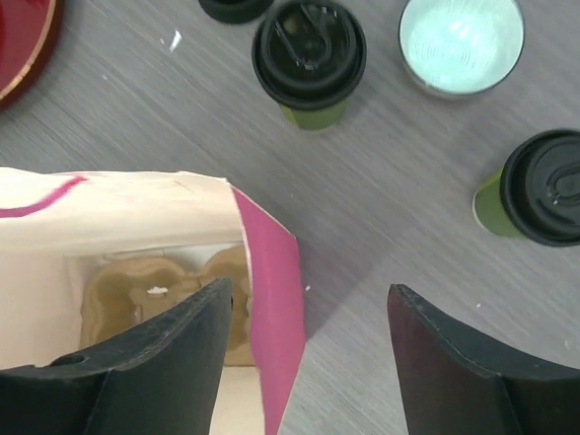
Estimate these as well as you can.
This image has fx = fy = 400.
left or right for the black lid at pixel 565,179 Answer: Right.
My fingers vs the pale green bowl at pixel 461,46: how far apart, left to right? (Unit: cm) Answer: Right 14.6 centimeters.
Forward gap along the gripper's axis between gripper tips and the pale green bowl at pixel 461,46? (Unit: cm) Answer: 32.0 centimeters.
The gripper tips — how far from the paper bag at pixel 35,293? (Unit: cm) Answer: 27.9 centimeters.
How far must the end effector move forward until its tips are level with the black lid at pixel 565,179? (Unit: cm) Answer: 13.6 centimeters.
